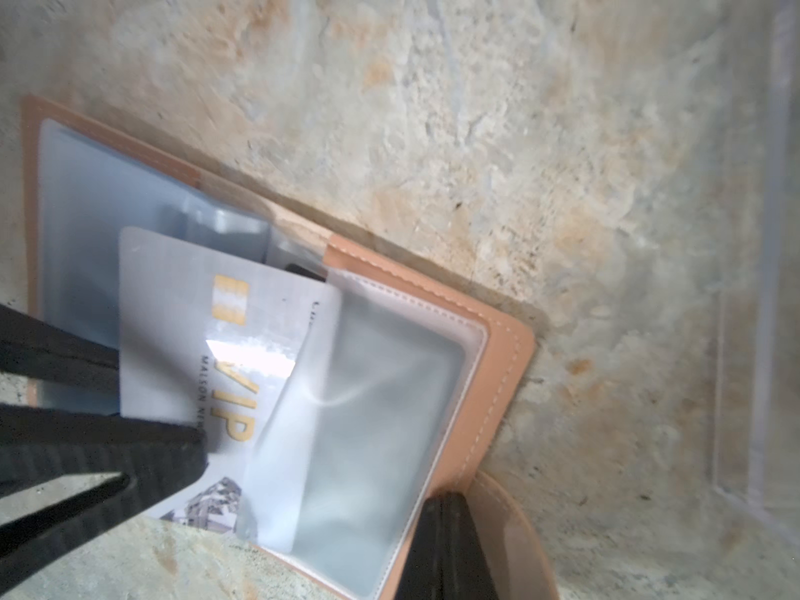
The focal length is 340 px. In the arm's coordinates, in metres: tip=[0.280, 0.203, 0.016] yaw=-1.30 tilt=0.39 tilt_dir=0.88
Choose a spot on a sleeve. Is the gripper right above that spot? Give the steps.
Sleeve: pixel (375, 416)
Going straight down, the gripper lands at: (453, 494)
Offset right in the image ≈ -0.022 m
Offset up in the image ≈ 0.023 m
Image right, in the arm's axes = (cos(yaw), sin(yaw)) = (cos(-1.30), sin(-1.30)) = (0.267, -0.964)
Image up, in the arm's axes = (-sin(yaw), cos(yaw)) = (0.964, 0.267)
Move = offset right · image right + offset up · image up = -0.022 · (0.267, -0.964) + 0.023 · (0.964, 0.267) = (0.016, 0.027) m
Goal = tip + move = (0.280, 0.203) + (0.016, 0.027) = (0.296, 0.230) m
Distance to move = √(0.016² + 0.027²) = 0.031 m
Lined up (within 0.02 m)? 0.031 ≥ 0.02, so no
